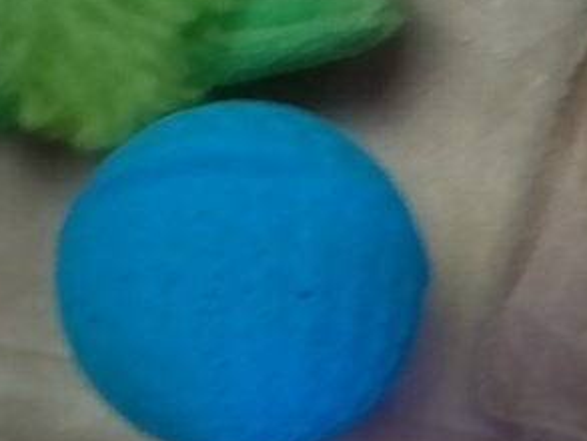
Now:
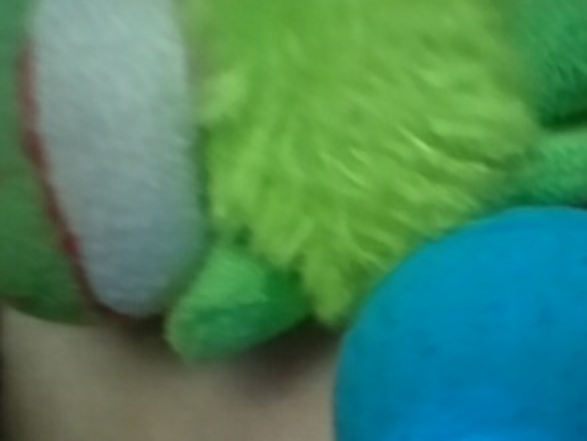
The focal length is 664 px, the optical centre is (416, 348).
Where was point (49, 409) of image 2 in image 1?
out of view
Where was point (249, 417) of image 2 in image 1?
[36, 196]
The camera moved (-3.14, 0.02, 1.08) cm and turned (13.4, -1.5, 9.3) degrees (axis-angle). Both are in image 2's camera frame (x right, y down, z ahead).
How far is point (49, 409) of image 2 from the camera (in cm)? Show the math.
Match in image 1: out of view, so can't triangulate
Estimated depth ≈ 8.4 cm
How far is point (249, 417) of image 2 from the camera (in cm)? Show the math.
Match in image 1: (36, 196)
Lens distortion: too large to triangulate
Estimated depth ≈ 8.4 cm
